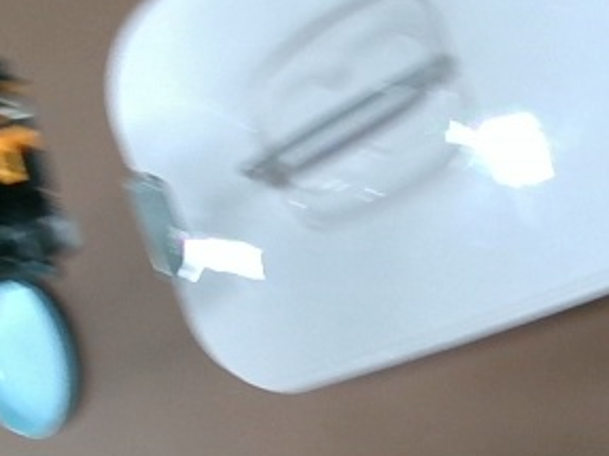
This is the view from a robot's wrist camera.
Tell me whether the spot at (474,219) is closer to the camera than the spot at (168,51). Yes or no? Yes.
Tell me which of the spot at (355,124) and the spot at (238,408) sits nearer to the lens. Use a full sentence. Of the spot at (355,124) and the spot at (238,408), the lower depth value goes to the spot at (355,124).
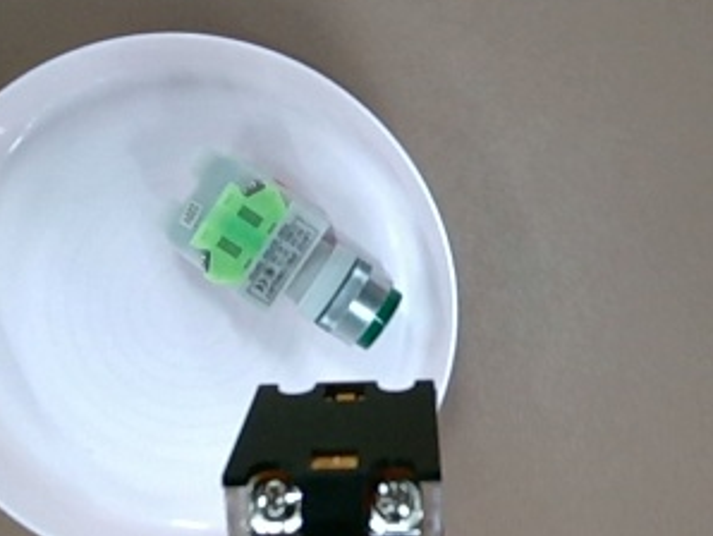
Tell me whether the spot at (594,312) is closer to the camera than the spot at (388,441). Yes or no? No.
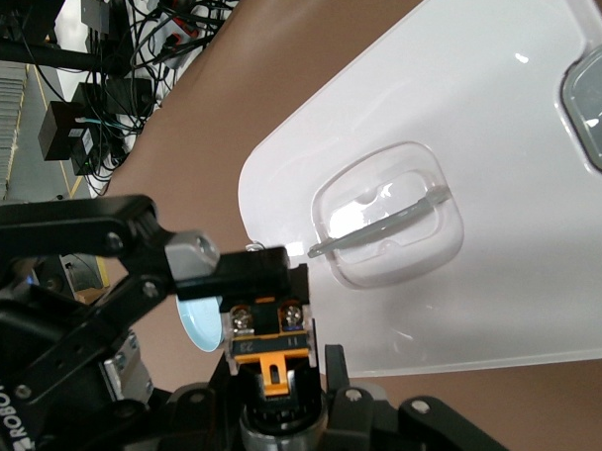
Tell me whether the spot at (431,322) is closer to the camera than the spot at (296,405). Yes or no? No.
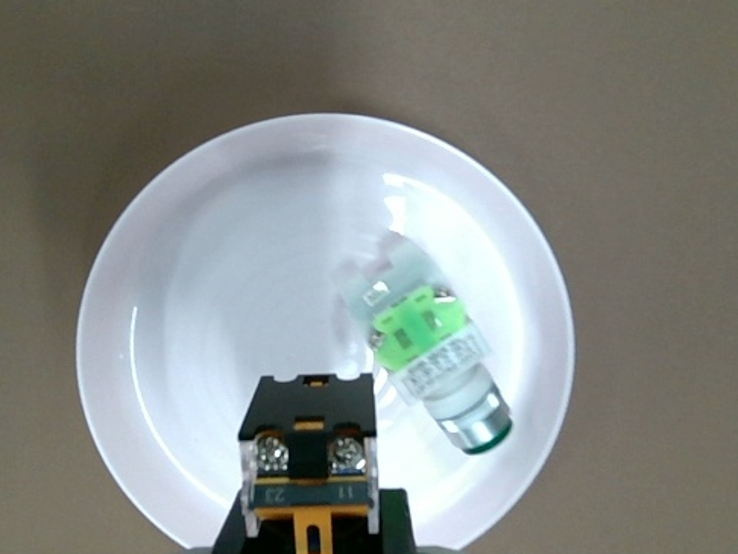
Tell me whether the orange switch at (310,462) is closer to the camera than the spot at (220,185). Yes or no? Yes.
